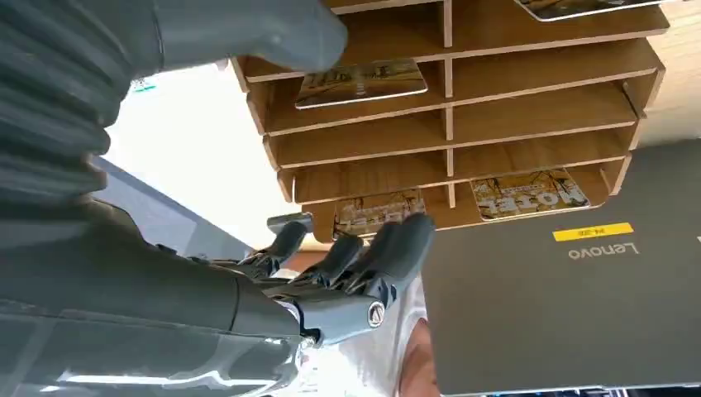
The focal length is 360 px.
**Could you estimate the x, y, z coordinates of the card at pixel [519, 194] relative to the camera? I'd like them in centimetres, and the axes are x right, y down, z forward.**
9.3, -0.4, 19.7

